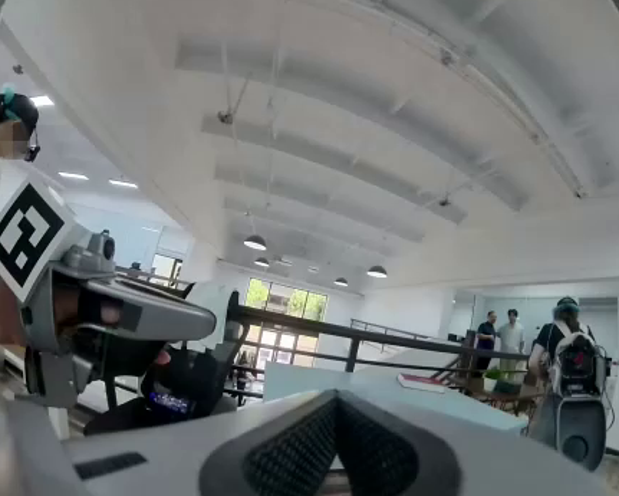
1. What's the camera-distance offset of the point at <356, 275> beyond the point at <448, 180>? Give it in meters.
Approximately 3.27 m.
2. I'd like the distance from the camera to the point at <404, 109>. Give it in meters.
Approximately 2.68 m.
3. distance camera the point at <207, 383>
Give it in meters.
Approximately 0.98 m.
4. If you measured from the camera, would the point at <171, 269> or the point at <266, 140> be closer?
The point at <266, 140>.
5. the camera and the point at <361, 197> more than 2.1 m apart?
Yes.
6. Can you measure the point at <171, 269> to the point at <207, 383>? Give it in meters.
Approximately 5.23 m.
